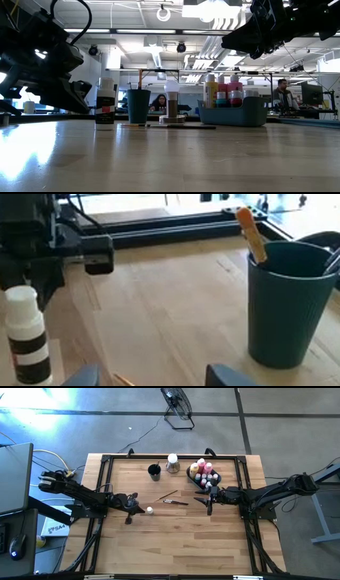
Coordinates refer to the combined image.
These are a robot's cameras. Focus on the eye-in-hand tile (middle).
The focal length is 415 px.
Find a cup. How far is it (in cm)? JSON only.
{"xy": [290, 307], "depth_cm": 36.2}
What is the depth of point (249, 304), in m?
0.399
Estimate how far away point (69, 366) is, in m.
0.423
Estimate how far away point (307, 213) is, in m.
3.245
